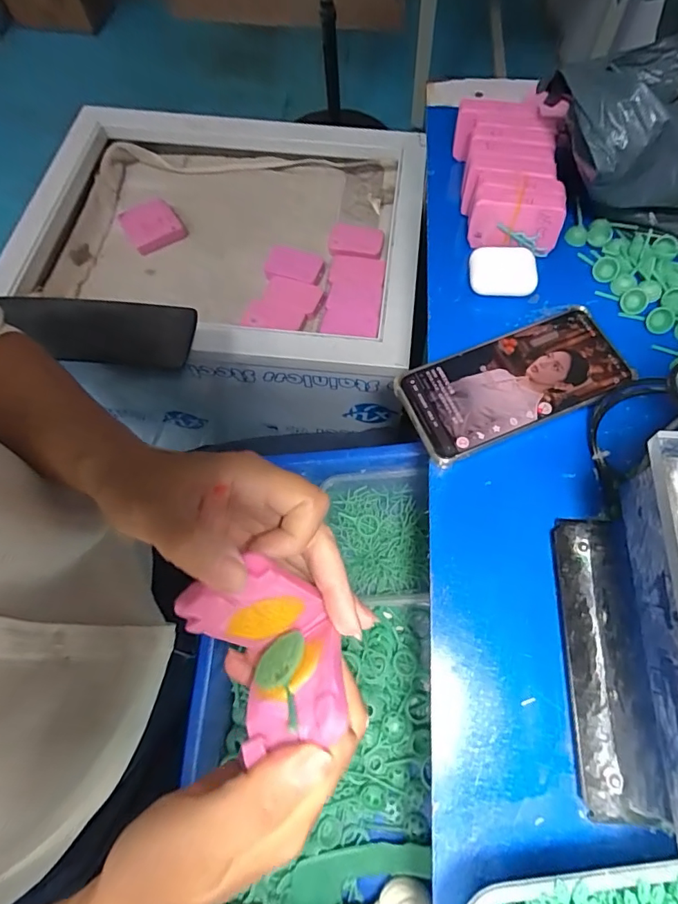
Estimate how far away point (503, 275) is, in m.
0.37
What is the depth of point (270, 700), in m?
0.19
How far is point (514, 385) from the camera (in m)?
0.34
